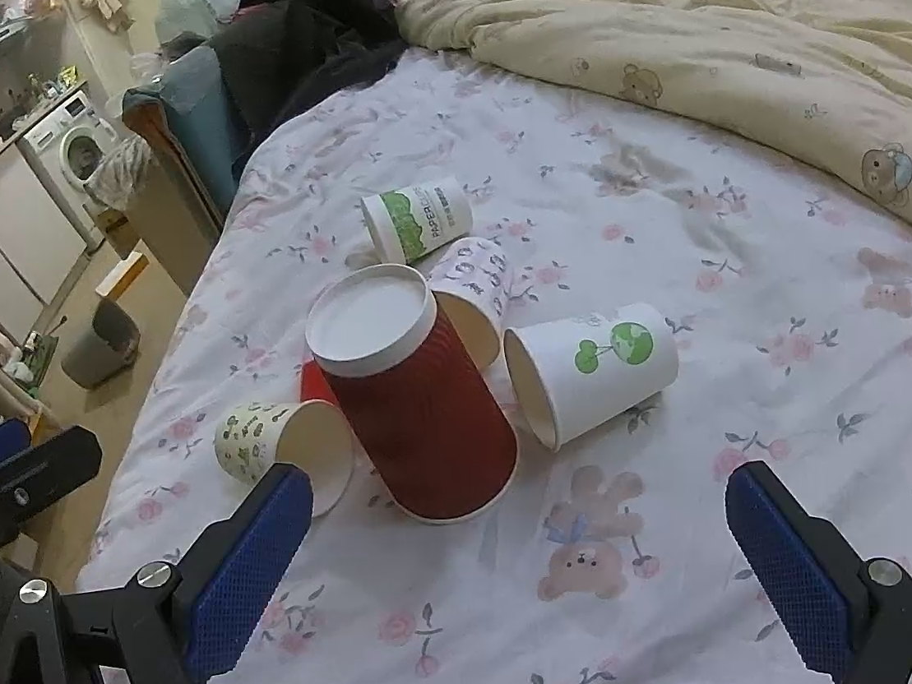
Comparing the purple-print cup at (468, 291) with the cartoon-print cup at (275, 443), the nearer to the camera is the cartoon-print cup.
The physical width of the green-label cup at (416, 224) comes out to 6 centimetres.
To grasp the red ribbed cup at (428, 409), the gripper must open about 7 centimetres.
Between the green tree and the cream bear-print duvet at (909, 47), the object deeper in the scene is the cream bear-print duvet.
